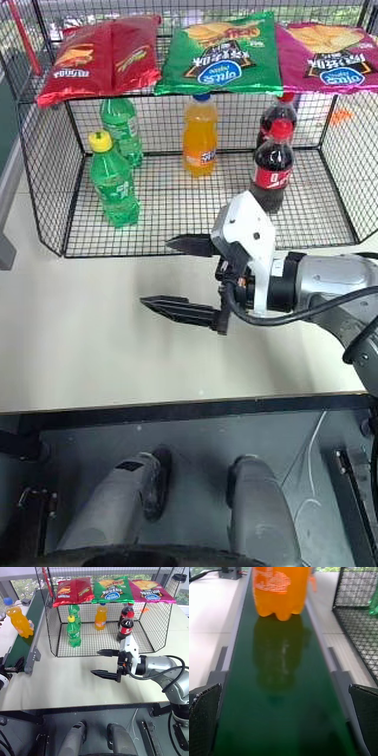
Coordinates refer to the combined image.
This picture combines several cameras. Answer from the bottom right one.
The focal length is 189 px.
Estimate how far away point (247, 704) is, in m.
0.127
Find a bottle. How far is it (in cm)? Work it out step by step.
Location: (281, 588)
Endpoints: (253, 590), (306, 590)
Size in the image = 306 - 253 = 53 px
Physical size ≈ 5.9 cm
Depth = focal length × physical size / size in the image = 189 × 5.9 / 53 = 21.0 cm
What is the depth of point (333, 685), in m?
0.142
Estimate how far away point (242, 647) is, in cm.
18.4
